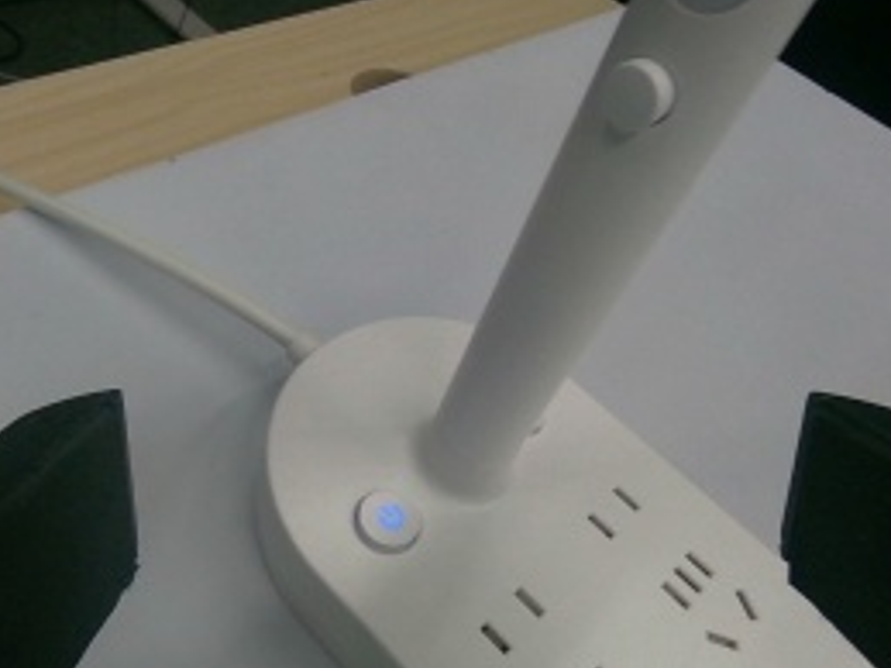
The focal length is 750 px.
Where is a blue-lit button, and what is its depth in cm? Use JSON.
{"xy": [387, 518], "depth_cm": 17.8}
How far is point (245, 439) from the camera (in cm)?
22.1
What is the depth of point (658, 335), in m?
0.290
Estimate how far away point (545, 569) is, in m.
0.181
